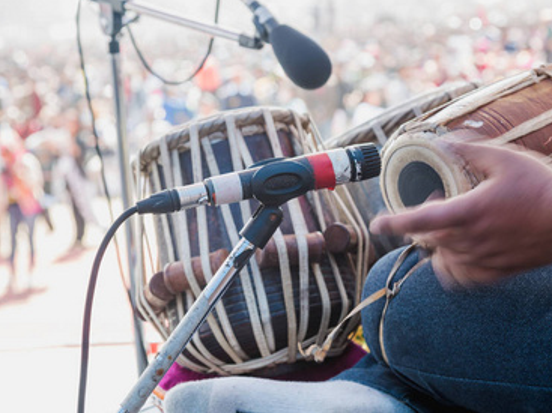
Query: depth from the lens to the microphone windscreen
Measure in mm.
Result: Approx. 1084 mm
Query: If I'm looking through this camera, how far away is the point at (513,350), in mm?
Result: Approx. 859 mm
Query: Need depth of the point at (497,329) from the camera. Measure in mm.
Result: Approx. 869 mm
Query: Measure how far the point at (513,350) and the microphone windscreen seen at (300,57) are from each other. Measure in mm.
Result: Approx. 398 mm
